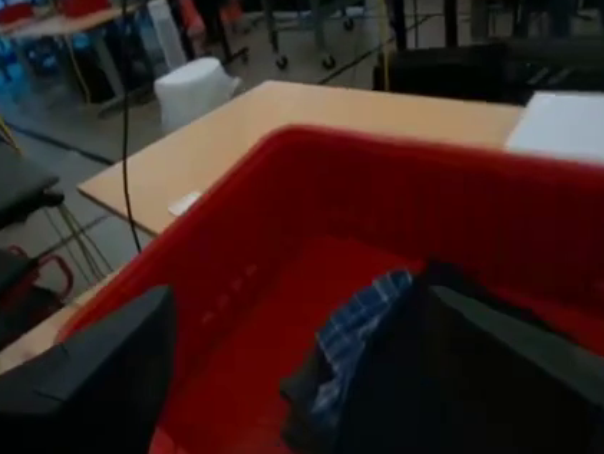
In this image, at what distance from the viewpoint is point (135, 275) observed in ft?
1.75

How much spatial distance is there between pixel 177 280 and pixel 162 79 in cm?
233.9

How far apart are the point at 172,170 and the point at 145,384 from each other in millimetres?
1096

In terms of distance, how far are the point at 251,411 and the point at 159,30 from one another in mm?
3990

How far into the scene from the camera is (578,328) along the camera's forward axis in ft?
1.78

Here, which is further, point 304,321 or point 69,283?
point 69,283

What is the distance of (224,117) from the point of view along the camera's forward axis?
1.34m

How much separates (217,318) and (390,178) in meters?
0.31

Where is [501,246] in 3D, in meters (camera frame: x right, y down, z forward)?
(0.237, 0.023, 0.578)

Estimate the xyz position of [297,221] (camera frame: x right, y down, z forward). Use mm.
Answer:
(-9, -8, 739)

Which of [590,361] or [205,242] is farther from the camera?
[205,242]

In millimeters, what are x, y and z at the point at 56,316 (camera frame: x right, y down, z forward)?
(-453, 166, 816)

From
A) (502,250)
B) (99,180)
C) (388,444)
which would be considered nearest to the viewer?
(388,444)

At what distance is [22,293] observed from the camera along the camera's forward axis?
1975 millimetres

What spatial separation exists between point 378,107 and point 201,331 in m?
0.81

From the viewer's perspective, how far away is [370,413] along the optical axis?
0.42m

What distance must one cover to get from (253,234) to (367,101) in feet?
2.38

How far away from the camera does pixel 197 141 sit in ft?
4.08

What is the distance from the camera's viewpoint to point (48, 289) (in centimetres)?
202.2

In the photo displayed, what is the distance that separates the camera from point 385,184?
0.64 m

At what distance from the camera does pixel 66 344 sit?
7.2 centimetres

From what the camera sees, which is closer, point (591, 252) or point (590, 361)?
point (590, 361)

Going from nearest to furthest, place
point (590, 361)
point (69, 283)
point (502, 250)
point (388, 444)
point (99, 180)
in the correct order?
1. point (590, 361)
2. point (388, 444)
3. point (502, 250)
4. point (99, 180)
5. point (69, 283)
